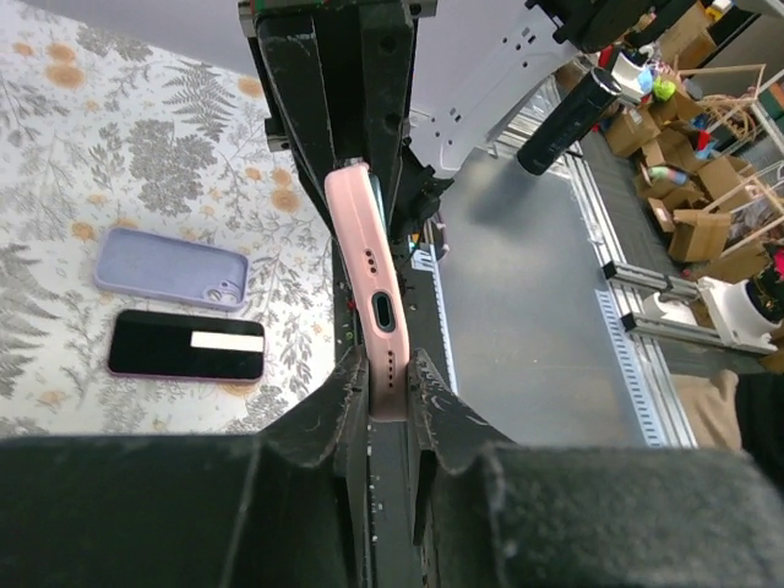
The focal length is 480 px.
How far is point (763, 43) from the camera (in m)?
3.502
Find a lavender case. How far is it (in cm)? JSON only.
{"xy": [140, 263], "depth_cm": 50.9}
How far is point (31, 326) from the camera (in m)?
0.438
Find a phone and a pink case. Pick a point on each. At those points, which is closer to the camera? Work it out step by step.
Phone: at (153, 343), depth: about 47.1 cm
Pink case: at (352, 205), depth: about 12.3 cm
Comparison: 12.3 < 47.1
Answer: pink case
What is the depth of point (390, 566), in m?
0.472
